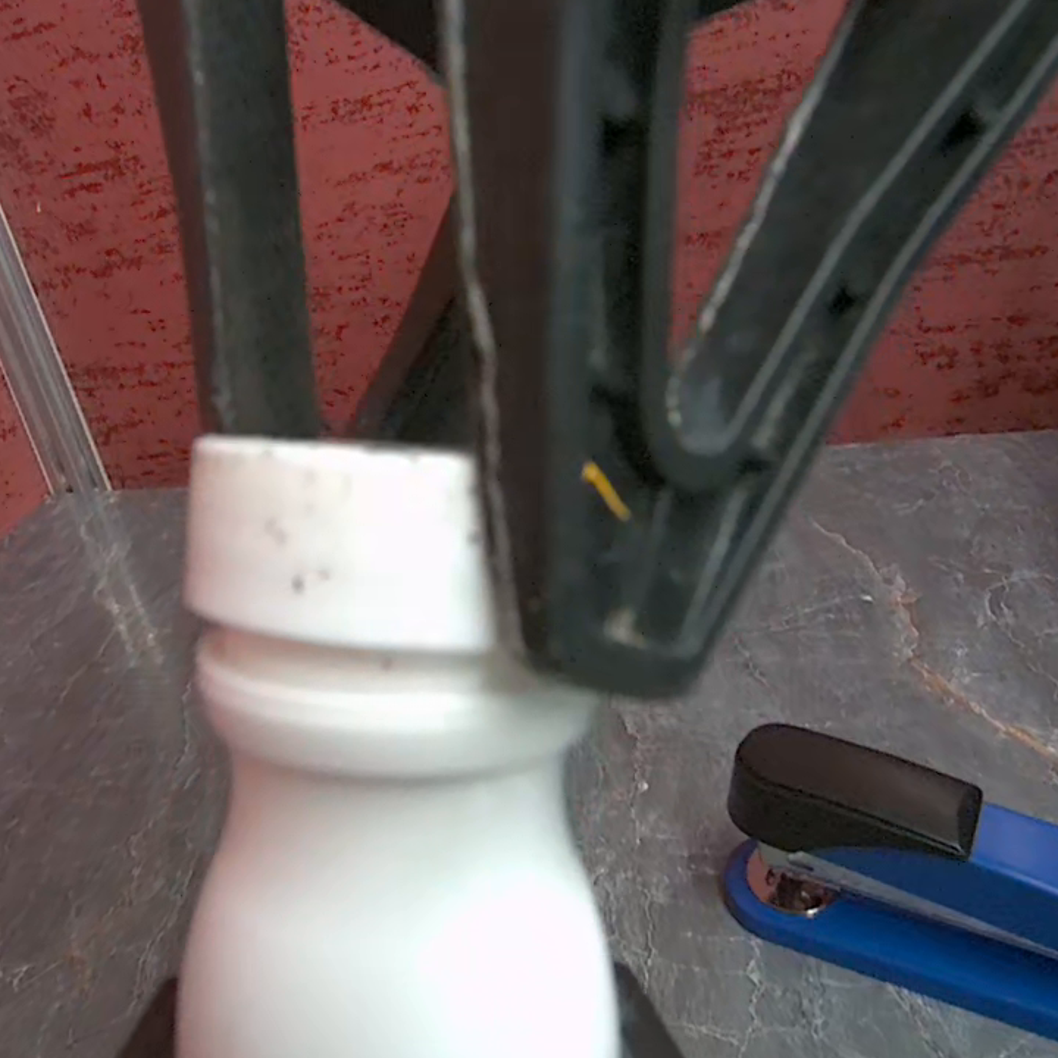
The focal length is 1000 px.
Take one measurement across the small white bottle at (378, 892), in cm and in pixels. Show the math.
Actual size ~ 2.8 cm
Edges: (200, 892), (592, 892)
Size in pixels = 592 - 200 = 392 px
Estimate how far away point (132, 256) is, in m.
0.744
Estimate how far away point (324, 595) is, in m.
0.063
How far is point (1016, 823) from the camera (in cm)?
26.8
